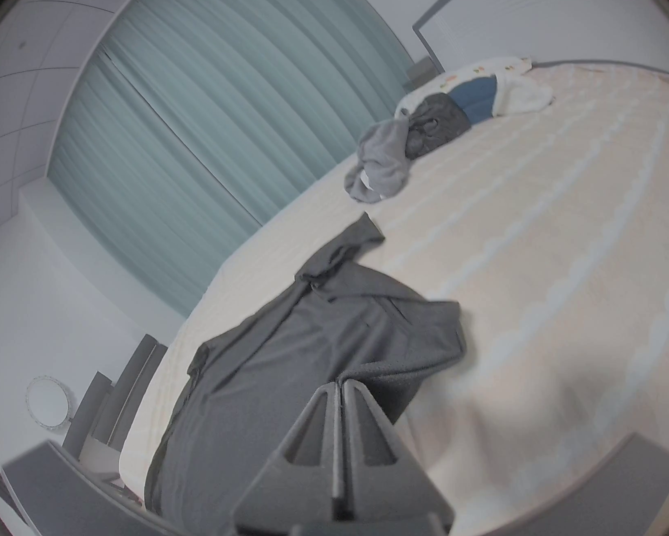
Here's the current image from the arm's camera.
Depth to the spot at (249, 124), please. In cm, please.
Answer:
About 128.7 cm.
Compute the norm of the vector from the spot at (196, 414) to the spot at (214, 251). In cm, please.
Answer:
About 182.6 cm.
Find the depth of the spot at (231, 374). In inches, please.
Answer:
About 11.6 in.
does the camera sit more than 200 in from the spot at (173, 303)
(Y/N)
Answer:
N.
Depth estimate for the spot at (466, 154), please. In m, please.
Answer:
About 0.317 m.
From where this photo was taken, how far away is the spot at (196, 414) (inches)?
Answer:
About 10.7 in.
